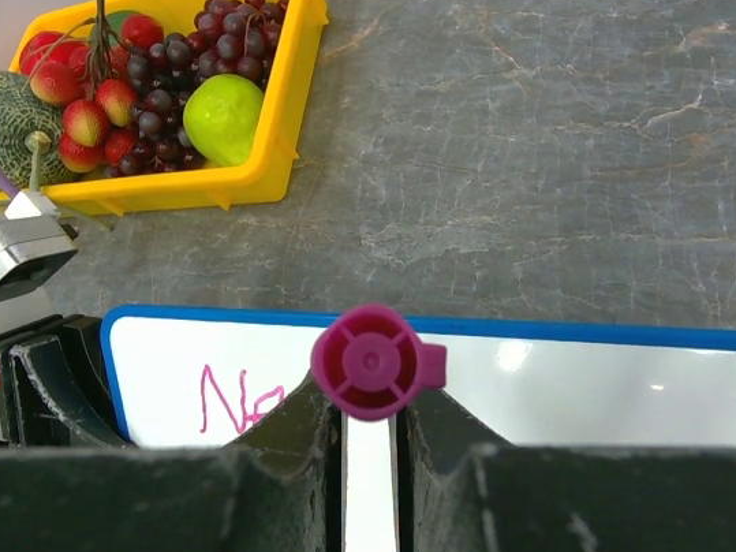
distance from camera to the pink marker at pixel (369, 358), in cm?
8.0 centimetres

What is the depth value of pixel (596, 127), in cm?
37.1 centimetres

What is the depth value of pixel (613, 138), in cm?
36.3 centimetres

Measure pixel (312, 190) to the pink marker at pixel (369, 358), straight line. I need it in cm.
37.8 centimetres

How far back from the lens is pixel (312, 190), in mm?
446 millimetres

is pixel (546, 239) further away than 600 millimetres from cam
no

